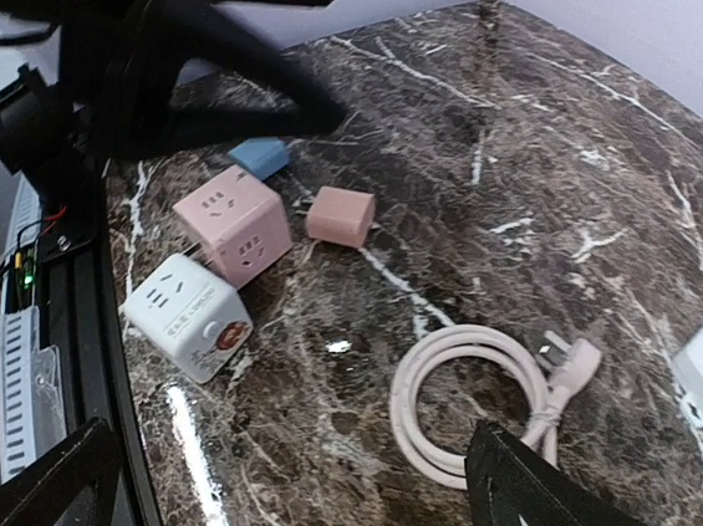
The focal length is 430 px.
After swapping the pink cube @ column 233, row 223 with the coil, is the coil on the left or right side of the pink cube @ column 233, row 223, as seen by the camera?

left

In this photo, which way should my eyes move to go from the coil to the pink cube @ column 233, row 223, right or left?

left

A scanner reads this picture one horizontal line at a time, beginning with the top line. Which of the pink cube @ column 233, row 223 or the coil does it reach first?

the pink cube

